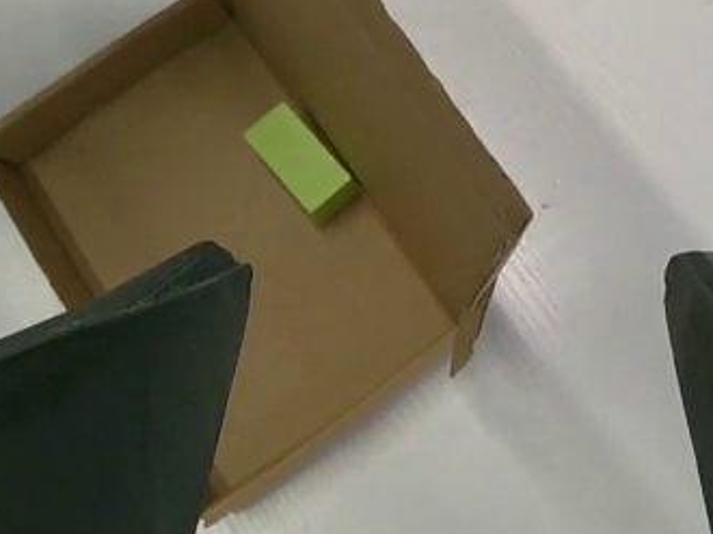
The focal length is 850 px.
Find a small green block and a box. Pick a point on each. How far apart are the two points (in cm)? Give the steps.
Small green block: pixel (288, 145), depth: about 38.1 cm
Box: pixel (124, 167), depth: about 40.9 cm
Gap in the image plane: about 8.6 cm
Depth gap = 40.9 - 38.1 = 2.8 cm
Total distance = sqrt(gap in the image plane^2 + depth gap^2) = sqrt(8.6^2 + 2.8^2) = 9.0 cm
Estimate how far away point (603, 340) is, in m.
0.38
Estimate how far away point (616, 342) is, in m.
0.38
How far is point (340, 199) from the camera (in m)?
0.39
